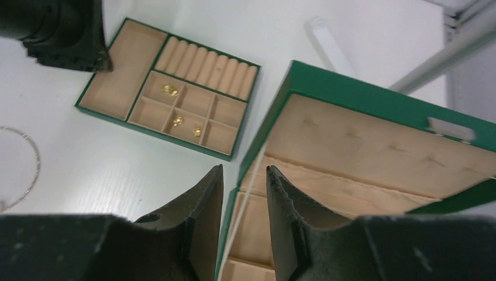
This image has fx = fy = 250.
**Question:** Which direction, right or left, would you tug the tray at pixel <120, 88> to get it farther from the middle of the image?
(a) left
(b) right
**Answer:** a

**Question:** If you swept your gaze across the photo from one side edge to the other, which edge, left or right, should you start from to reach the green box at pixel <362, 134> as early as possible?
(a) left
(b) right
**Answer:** b

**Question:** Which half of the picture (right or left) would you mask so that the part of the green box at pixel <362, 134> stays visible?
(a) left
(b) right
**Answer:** a

